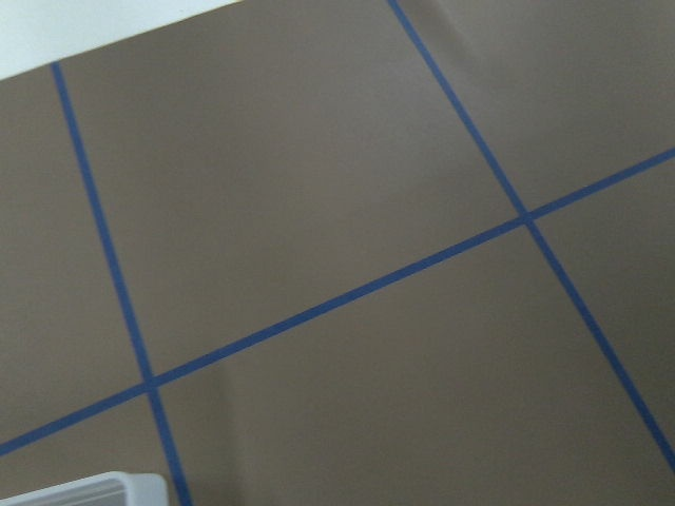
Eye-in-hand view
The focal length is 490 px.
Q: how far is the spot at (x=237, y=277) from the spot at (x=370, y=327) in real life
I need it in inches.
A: Approximately 5.5 inches
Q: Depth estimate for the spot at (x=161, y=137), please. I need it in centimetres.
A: Approximately 53.9 centimetres
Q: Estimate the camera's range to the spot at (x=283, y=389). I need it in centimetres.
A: Approximately 45.0 centimetres
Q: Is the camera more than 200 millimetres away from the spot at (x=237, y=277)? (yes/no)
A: Yes
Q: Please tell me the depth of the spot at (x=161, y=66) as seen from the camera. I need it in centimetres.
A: Approximately 57.1 centimetres
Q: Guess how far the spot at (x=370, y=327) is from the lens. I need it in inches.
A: Approximately 18.5 inches
